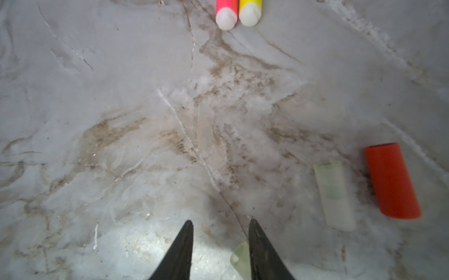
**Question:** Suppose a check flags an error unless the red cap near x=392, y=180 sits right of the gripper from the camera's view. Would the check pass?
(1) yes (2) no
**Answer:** (1) yes

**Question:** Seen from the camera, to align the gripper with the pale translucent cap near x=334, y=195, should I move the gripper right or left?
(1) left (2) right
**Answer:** (2) right

